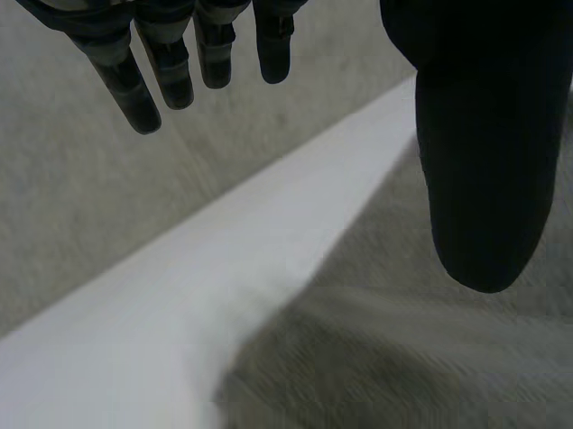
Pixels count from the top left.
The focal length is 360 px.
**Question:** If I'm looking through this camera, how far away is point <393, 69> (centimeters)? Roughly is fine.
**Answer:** 88 cm.

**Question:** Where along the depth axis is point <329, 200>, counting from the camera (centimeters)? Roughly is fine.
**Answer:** 45 cm.

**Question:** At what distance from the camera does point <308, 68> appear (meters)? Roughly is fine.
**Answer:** 0.76 m.

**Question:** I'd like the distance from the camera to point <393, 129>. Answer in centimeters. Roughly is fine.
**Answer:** 58 cm.

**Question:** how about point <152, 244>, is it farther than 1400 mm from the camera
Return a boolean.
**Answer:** False

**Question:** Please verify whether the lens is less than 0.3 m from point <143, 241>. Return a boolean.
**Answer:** False

